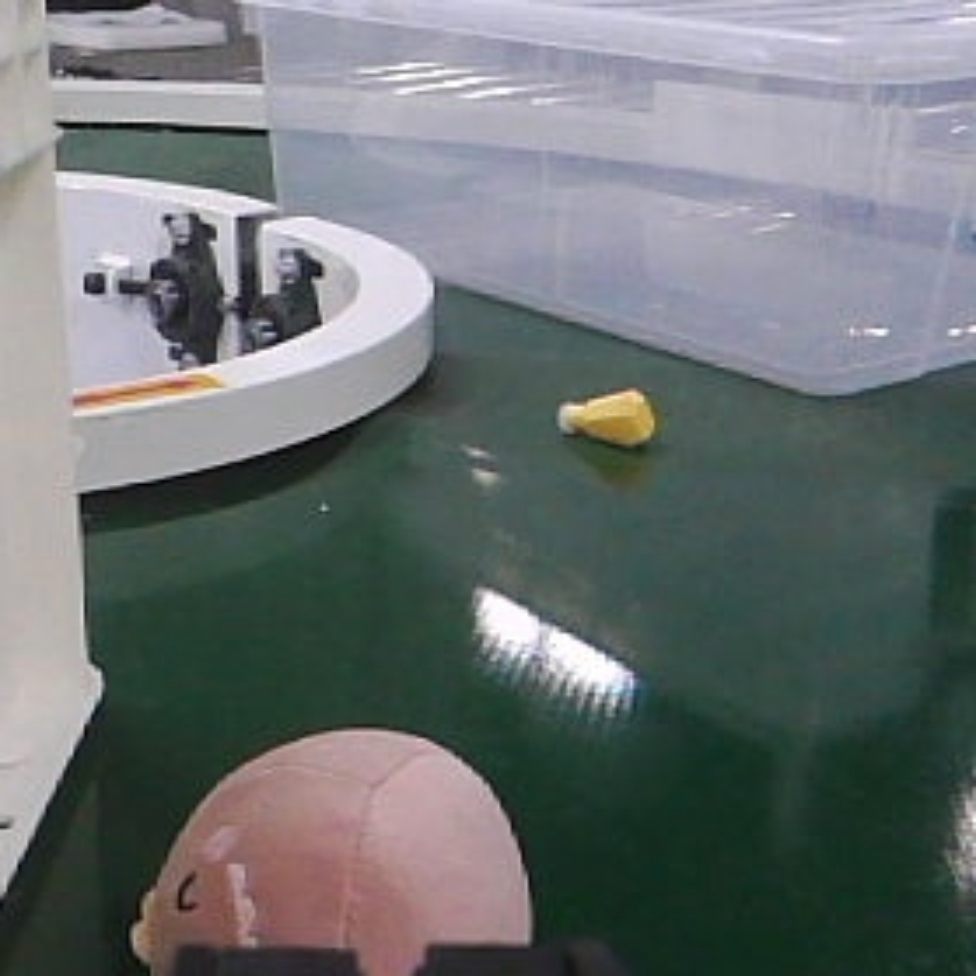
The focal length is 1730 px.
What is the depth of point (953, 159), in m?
0.84
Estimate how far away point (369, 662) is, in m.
0.58
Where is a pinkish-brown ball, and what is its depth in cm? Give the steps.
Pixel: (341, 848)
Edge pixels: (181, 834), (534, 922)
Apparent size = sqrt((534 - 181)**2 + (922 - 834)**2) = 364 px
Physical size ~ 7.7 cm
Depth = focal length * physical size / apparent size = 1730 * 7.7 / 364 = 36.6 cm
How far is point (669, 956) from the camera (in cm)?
42.2
